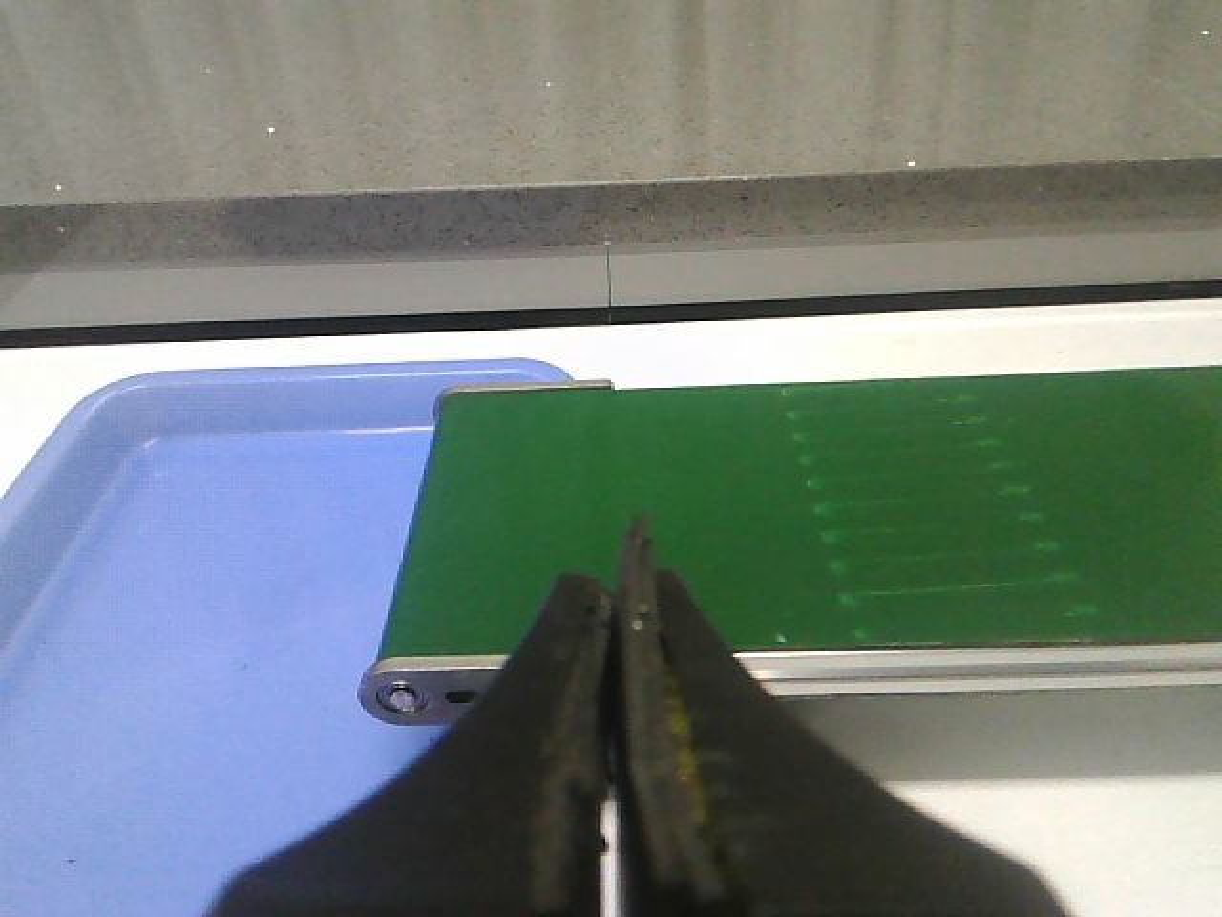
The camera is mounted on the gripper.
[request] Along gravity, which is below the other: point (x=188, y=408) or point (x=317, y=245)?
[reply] Point (x=188, y=408)
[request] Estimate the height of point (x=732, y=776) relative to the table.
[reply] 24.5 centimetres
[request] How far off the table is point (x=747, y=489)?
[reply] 6.7 centimetres
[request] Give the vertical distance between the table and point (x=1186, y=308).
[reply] 0.0 centimetres
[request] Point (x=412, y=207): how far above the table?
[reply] 8.2 centimetres
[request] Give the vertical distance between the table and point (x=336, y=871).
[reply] 25.2 centimetres
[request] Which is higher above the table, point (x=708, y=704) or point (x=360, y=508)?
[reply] Point (x=708, y=704)
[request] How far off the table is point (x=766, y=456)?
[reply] 6.8 centimetres
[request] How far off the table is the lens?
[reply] 31.0 centimetres
